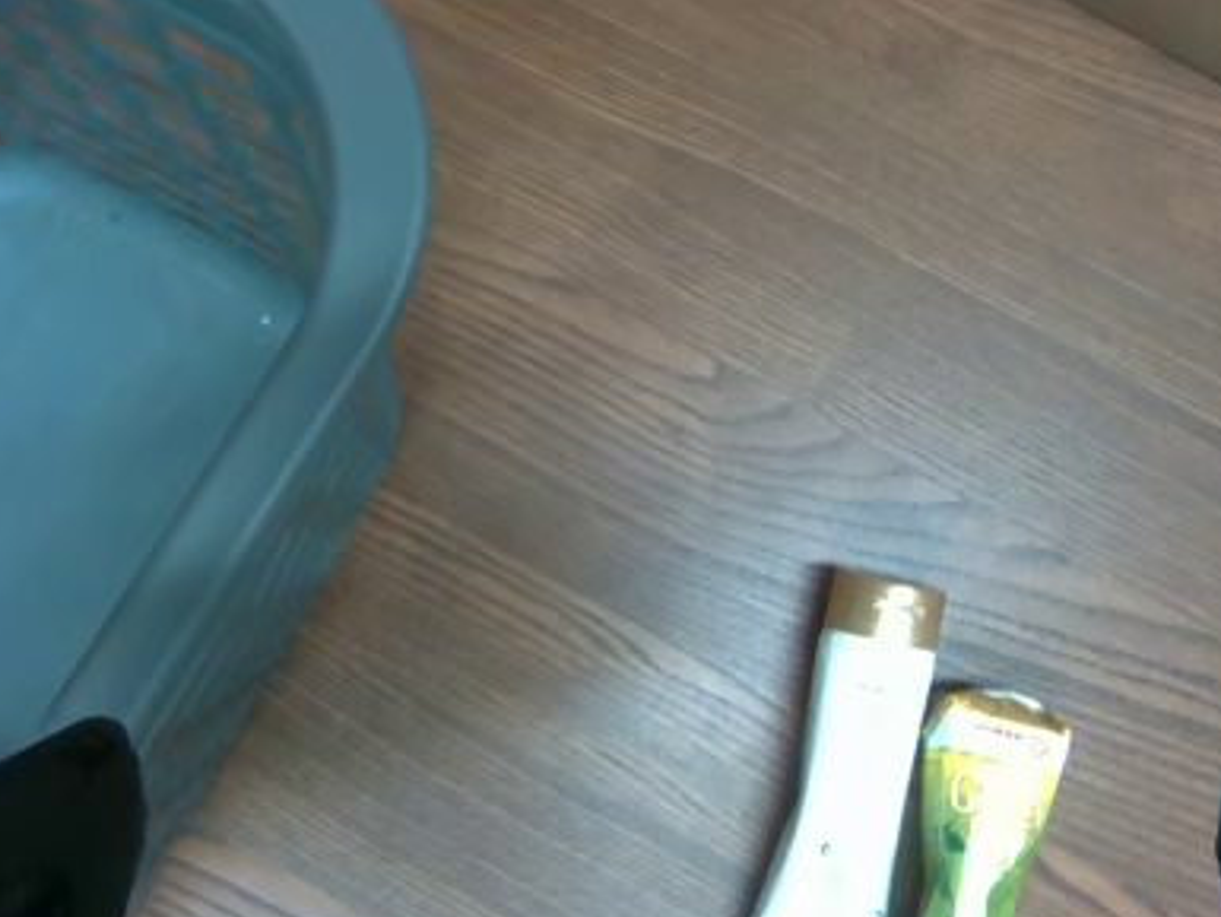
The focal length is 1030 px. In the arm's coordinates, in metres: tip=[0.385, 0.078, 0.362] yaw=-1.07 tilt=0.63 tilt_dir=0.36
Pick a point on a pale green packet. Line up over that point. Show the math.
Pale green packet: at (994, 744)
Spot straight below the gripper: (576, 629)
Gap right in the image: about 0.170 m
Gap up in the image: about -0.043 m
Image right, in the arm's axes = (cos(yaw), sin(yaw)) = (cos(-1.07), sin(-1.07)) = (0.480, -0.877)
Image up, in the arm's axes = (-sin(yaw), cos(yaw)) = (0.877, 0.480)
Move = gap right * image right + gap up * image up = 0.170 * (0.480, -0.877) + (-0.043) * (0.877, 0.480) = (0.044, -0.170) m
New position = tip + move = (0.385, 0.078) + (0.044, -0.170) = (0.429, -0.092) m
Length of the move = sqrt(0.044^2 + (-0.170)^2) = 0.176 m
Already lined up (within 0.02 m)? 0.176 >= 0.02, so no
